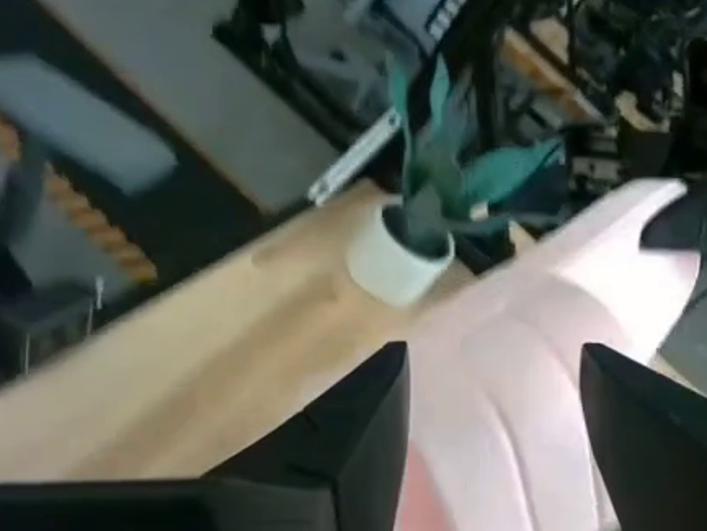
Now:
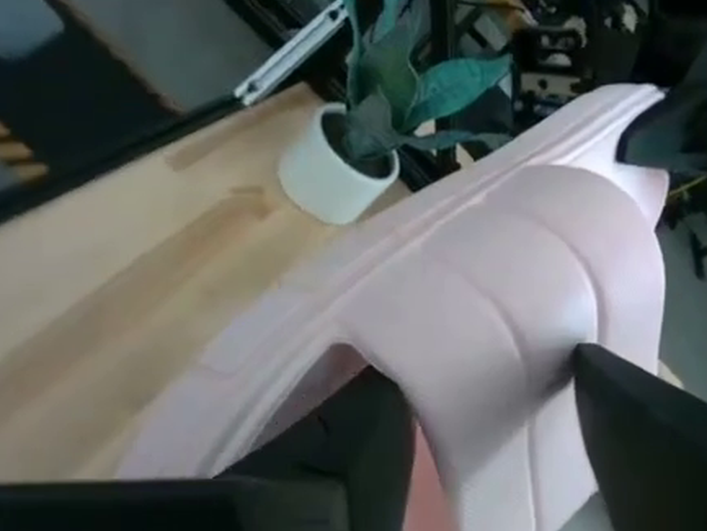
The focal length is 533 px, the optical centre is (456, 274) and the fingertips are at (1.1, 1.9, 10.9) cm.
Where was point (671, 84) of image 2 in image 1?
[696, 177]
